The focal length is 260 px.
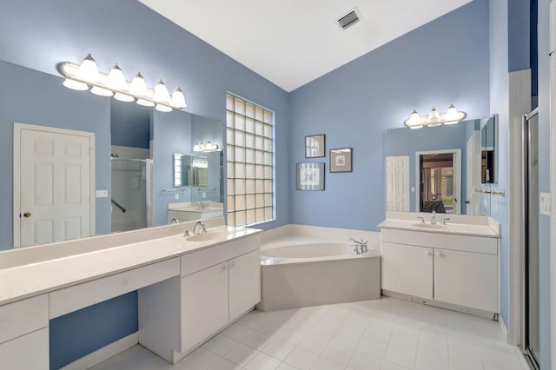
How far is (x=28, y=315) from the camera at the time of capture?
1018 millimetres

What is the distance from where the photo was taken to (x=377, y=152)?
3.20 meters

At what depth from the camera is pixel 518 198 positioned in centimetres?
178

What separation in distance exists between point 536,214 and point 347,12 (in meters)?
2.24

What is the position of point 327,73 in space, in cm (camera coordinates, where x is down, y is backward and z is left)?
(-155, -353, -68)

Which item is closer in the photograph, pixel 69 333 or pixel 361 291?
pixel 69 333

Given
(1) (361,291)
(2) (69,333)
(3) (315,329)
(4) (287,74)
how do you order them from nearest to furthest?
1. (2) (69,333)
2. (3) (315,329)
3. (1) (361,291)
4. (4) (287,74)

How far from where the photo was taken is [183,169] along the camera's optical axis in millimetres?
2238

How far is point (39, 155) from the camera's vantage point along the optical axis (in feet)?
4.69

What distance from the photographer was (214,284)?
1.85 m

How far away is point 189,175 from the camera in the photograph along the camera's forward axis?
2.29 meters

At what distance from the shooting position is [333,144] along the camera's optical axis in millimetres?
3521

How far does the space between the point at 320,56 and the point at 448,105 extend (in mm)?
1561

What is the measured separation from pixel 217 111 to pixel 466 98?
2642 mm

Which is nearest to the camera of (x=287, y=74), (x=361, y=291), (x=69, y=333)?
(x=69, y=333)

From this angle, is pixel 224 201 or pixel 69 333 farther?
pixel 224 201

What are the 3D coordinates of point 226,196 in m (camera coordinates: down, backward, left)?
(0.13, -2.84, 0.58)

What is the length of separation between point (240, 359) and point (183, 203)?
1277mm

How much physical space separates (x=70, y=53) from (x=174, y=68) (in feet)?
2.53

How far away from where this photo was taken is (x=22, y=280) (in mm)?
1148

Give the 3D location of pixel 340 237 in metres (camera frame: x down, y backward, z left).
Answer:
(0.71, -3.47, -0.84)

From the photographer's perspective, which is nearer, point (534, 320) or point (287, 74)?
point (534, 320)

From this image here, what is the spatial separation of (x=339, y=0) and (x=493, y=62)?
5.15ft
